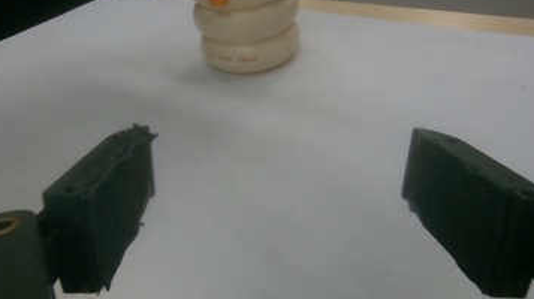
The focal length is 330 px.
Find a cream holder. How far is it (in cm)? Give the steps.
Pixel: (246, 9)
Edges: (193, 11), (296, 7)
Size in pixels = √((296 - 193)² + (11 - 7)²) = 103 px
True size ≈ 9.6 cm
Depth = focal length × true size / size in pixels = 330 × 9.6 / 103 = 30.8 cm
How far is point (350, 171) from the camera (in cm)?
21.4
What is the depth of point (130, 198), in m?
0.079
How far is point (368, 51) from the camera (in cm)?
32.8
